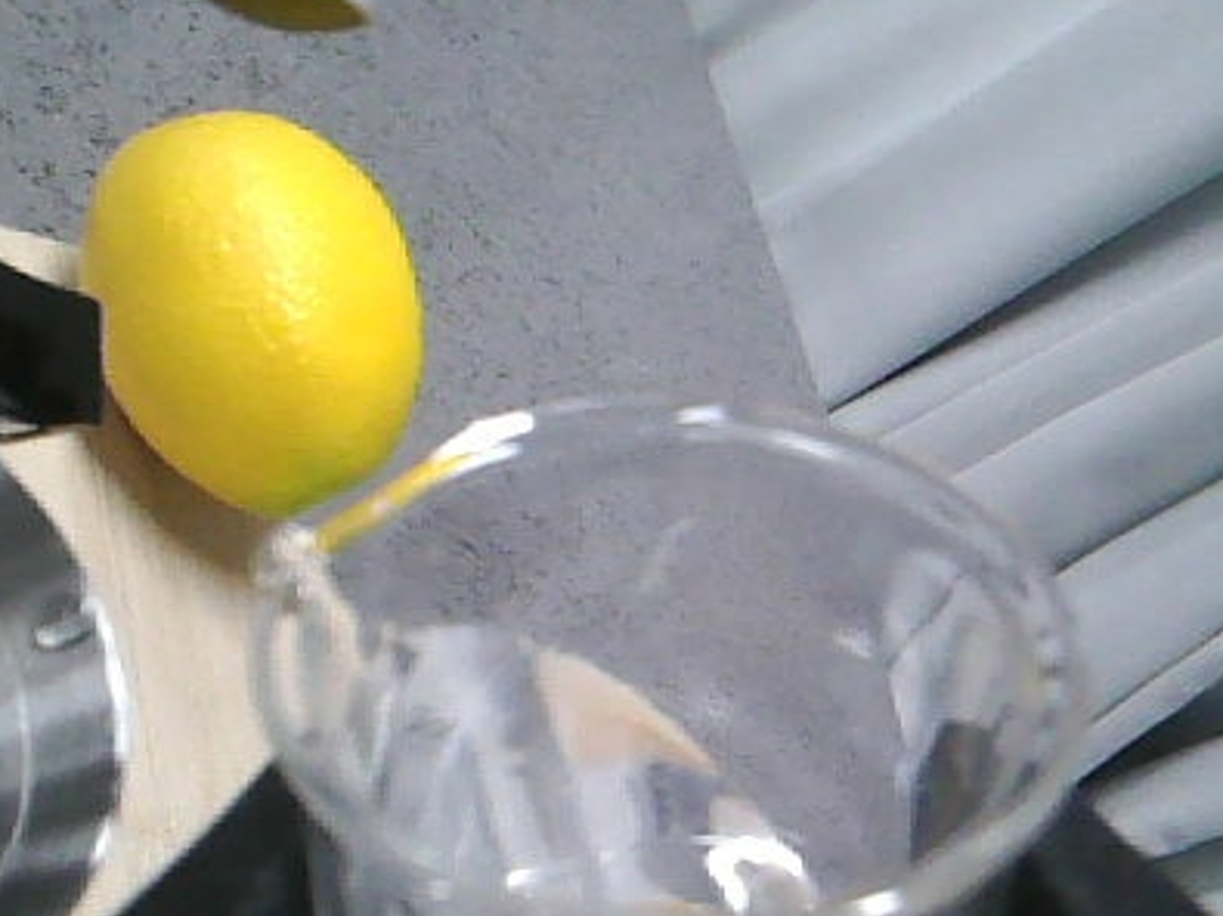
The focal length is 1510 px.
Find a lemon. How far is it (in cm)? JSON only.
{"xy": [249, 276], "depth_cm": 28.6}
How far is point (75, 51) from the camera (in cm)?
38.4
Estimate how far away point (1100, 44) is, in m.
0.617
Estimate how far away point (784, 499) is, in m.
0.116
